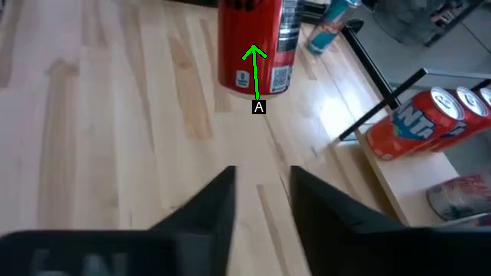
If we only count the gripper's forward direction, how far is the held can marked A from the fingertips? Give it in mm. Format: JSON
{"answer_mm": 97}
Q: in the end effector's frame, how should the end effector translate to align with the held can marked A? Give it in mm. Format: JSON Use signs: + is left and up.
{"left_mm": 4, "up_mm": 53}
